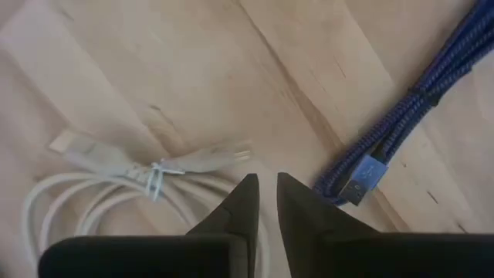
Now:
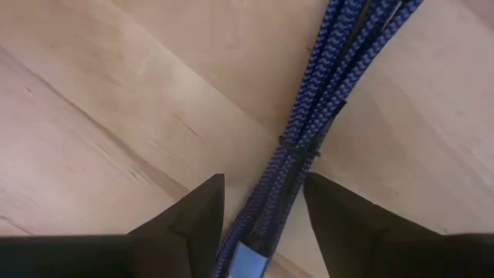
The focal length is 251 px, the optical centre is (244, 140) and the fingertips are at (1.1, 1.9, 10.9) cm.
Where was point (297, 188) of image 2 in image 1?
[415, 125]
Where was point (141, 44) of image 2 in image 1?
out of view
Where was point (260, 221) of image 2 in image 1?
[387, 141]
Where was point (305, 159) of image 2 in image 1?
[427, 105]
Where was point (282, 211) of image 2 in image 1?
[401, 139]
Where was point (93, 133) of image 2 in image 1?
[264, 55]
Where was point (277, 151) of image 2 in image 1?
[408, 97]
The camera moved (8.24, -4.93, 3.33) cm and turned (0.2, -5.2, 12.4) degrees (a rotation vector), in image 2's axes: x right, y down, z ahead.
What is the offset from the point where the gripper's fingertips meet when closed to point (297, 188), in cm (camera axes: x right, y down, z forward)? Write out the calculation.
Match in image 1: (415, 125)
Lens distortion: small
With the camera's turn undone = (415, 125) rotated by (-0.2, 5.2, -12.4) degrees = (443, 83)
Disparity in x = 443 - 297 = 146 px
Pixels from centre = 443 - 244 = 199 px
Depth = (focal length * move right - pixels from centre * move ahead) / disparity = (251 * 8.24 - 199 * 3.33) / 146 = (2068.24 - 662.67) / 146 = 1405.57 / 146 = 9.6 cm
Right of the camera = (x - centre x) * depth / focal length = (297 - 244) * 9.6 / 251 = 2.0 cm
Down from the camera = (y - centre y) * depth / focal length = (188 - 140) * 9.6 / 251 = 1.8 cm
From the fingertips = (right, down, depth) - fingertips = (2.0, 1.8, 9.6) - (1.1, 1.9, 10.9) = (0.9, -0.1, -1.3) cm
If I closed now, would that point be between the fingertips? yes
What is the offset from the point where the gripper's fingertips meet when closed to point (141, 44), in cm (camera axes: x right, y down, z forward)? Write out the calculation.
Match in image 1: out of view, so can't triangulate
Estimated depth: about 10.1 cm
Right of the camera = (x - centre x) * depth / focal length = (141 - 244) * 10.1 / 251 = -4.1 cm
Down from the camera = (y - centre y) * depth / focal length = (44 - 140) * 10.1 / 251 = -3.9 cm
From the fingertips = (right, down, depth) - fingertips = (-4.1, -3.9, 10.1) - (1.1, 1.9, 10.9) = (-5.2, -5.8, -0.8) cm
If I closed now, would that point be between the fingertips? no
